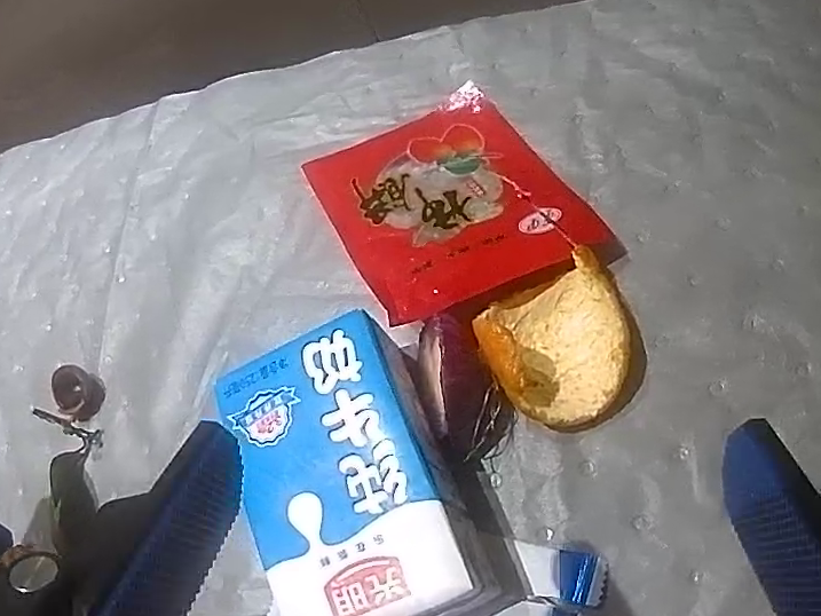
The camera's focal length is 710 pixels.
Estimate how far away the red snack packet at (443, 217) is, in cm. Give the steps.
True size ≈ 9.5 cm
Edges: (351, 263), (551, 166)
Apparent size = √((551 - 351)² + (263 - 166)²) = 222 px
Depth = focal length × true size / apparent size = 710 × 9.5 / 222 = 30.4 cm
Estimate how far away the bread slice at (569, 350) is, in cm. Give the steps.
True size ≈ 5.8 cm
Edges: (526, 288), (614, 416)
Apparent size = √((614 - 526)² + (416 - 288)²) = 155 px
Depth = focal length × true size / apparent size = 710 × 5.8 / 155 = 26.6 cm
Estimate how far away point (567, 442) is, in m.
0.25
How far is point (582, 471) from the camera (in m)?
0.24
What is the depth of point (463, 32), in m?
0.36
